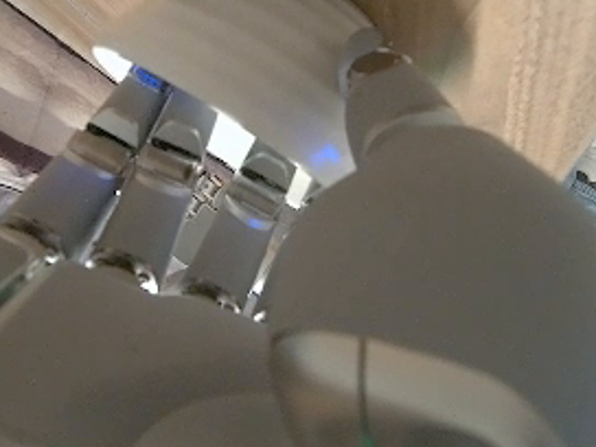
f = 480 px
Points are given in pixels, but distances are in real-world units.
Euclidean distance point 579,128 to point 86,23: 0.533 m
point 42,143-point 579,128 closer to camera: point 579,128
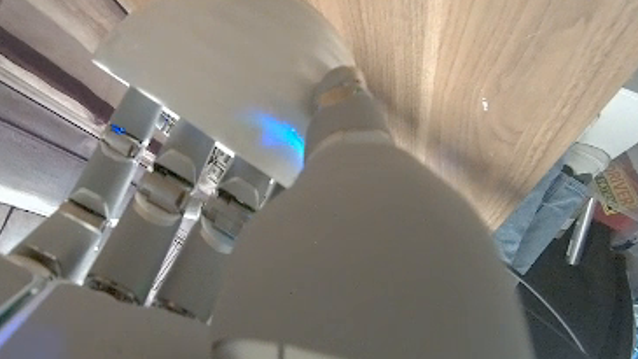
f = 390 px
Euclidean distance point 572,230 to point 598,193: 0.389 m
point 44,195-point 598,193 closer to camera: point 44,195
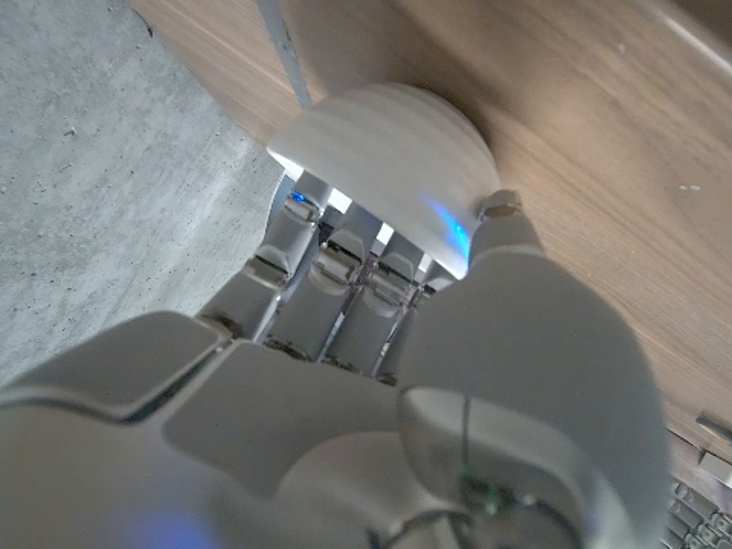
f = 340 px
Euclidean distance point 661,244 to point 572,125: 0.082 m
point 148,238-point 14,209 closer to camera: point 14,209
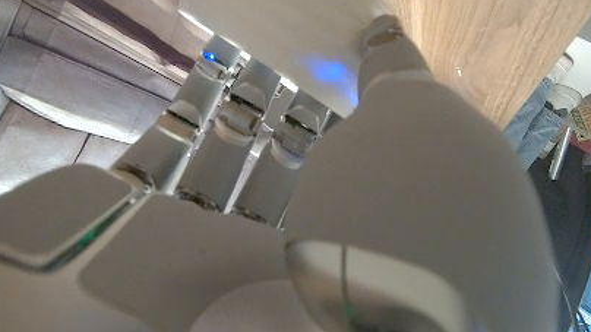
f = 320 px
Euclidean distance point 484,50 to point 580,187: 1.930 m
point 97,60-point 580,187 closer to camera: point 97,60
